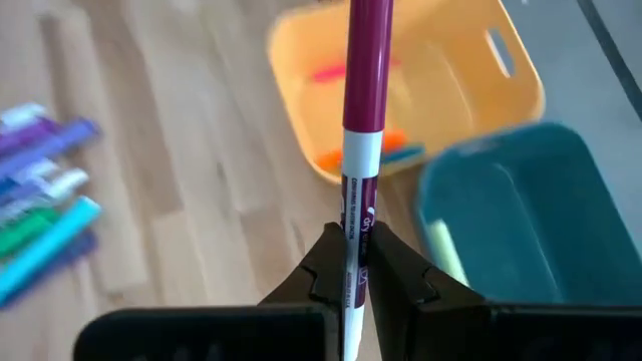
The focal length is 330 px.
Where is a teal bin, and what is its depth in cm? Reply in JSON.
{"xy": [523, 230], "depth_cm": 31.5}
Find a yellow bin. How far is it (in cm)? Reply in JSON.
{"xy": [462, 94], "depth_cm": 33.6}
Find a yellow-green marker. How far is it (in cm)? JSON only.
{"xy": [32, 225], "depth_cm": 26.3}
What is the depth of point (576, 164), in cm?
26.5
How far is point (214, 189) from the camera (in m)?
0.301
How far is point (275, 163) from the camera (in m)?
0.311
